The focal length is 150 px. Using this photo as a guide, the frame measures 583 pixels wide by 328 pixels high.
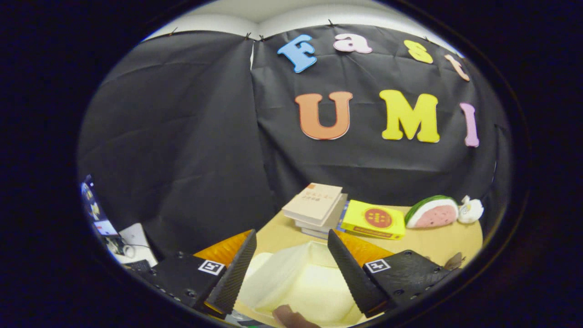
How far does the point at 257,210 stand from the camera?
978 mm

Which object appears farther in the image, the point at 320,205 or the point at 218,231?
the point at 218,231

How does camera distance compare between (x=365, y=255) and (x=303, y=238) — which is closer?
(x=365, y=255)

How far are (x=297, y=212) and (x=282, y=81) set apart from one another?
0.951m

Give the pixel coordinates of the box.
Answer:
[301,283]

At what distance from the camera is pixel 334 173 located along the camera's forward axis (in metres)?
0.854

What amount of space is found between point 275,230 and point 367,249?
527 mm

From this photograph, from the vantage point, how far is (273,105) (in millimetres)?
902

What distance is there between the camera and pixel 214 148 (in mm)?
746

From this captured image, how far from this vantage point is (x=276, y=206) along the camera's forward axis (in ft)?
3.622

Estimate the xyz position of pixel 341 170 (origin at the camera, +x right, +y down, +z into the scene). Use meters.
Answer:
(0.268, 0.023, 0.829)

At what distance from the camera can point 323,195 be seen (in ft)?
1.975

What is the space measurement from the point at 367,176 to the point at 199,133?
0.987m

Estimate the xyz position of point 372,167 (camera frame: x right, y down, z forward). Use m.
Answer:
(0.430, 0.005, 0.742)

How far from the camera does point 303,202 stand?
1.821ft

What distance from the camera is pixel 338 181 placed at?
85.7 centimetres

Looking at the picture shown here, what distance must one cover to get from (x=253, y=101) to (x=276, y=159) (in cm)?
51.4

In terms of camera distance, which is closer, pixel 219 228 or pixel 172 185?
pixel 172 185
